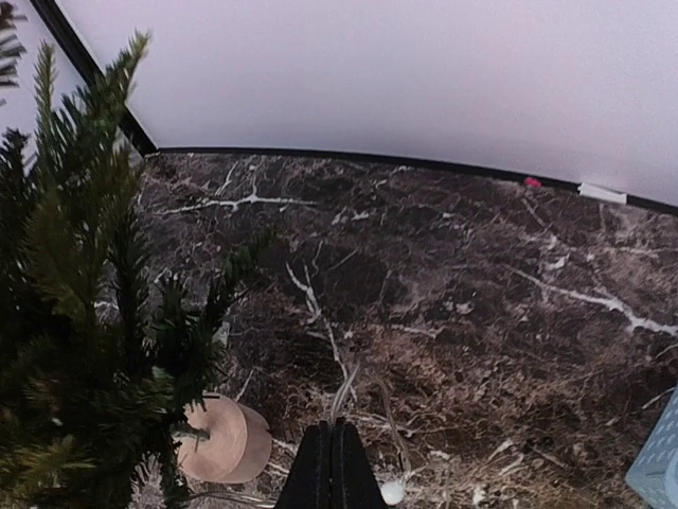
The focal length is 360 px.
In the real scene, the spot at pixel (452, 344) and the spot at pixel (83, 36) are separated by 0.774 metres, point to point.
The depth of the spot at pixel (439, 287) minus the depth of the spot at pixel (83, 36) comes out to -0.156 metres.
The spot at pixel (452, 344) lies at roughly 0.297 metres from the camera.
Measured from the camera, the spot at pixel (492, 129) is 0.372 metres away.
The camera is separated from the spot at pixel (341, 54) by 0.373 metres.
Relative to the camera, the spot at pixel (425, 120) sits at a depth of 0.405 metres.
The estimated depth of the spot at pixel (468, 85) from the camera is 0.339 metres.
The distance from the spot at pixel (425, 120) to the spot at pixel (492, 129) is 0.081 metres.
